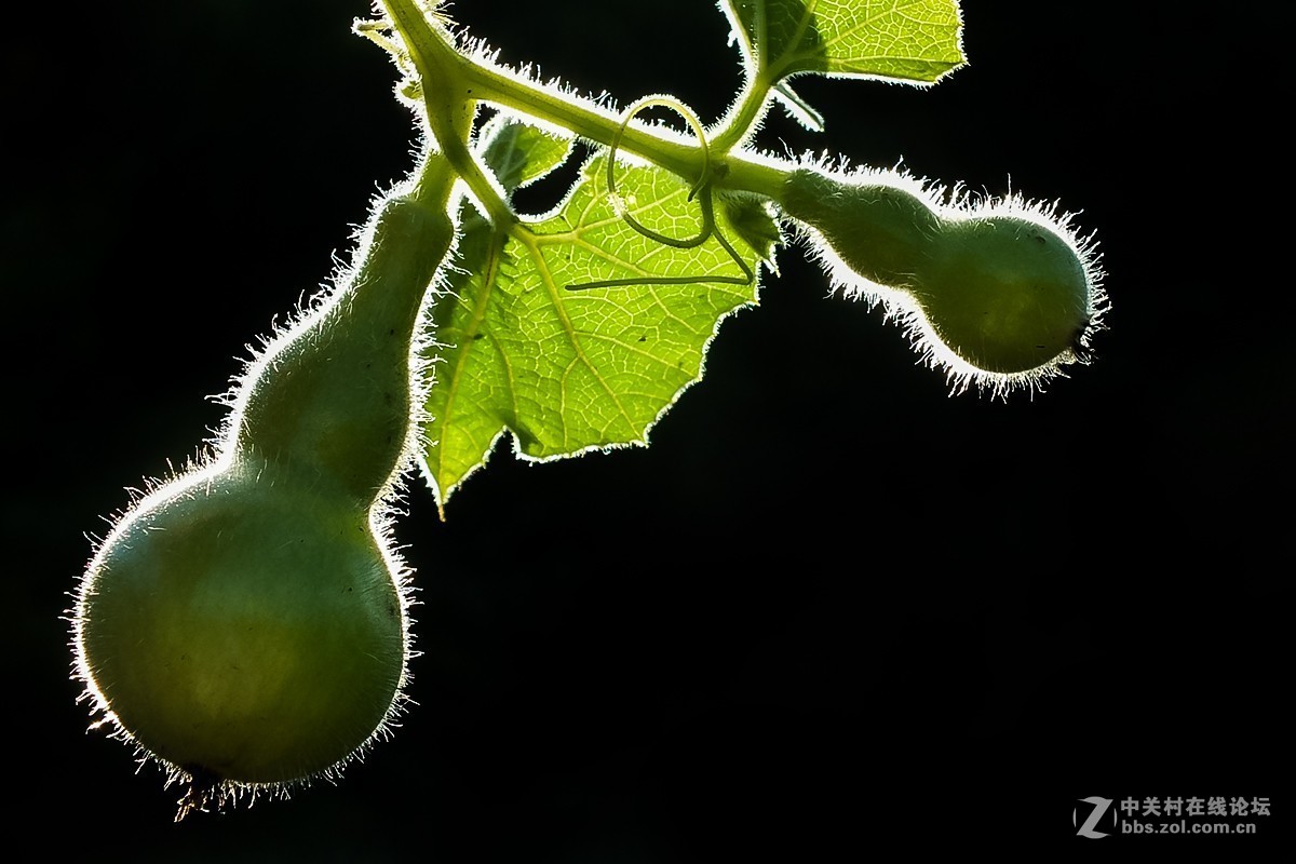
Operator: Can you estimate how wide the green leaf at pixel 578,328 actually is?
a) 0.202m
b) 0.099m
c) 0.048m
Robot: c)
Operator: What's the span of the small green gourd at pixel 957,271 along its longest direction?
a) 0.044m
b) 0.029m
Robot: a)
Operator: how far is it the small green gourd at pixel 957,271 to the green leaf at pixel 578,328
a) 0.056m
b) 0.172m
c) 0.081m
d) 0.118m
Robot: c)
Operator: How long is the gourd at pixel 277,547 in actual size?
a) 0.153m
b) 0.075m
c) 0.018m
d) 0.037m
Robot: b)
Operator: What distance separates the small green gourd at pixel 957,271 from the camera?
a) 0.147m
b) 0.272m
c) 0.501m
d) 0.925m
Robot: b)
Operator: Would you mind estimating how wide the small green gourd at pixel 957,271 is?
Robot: 0.021m.
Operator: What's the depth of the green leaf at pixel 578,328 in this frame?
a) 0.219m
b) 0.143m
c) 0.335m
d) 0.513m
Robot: c)
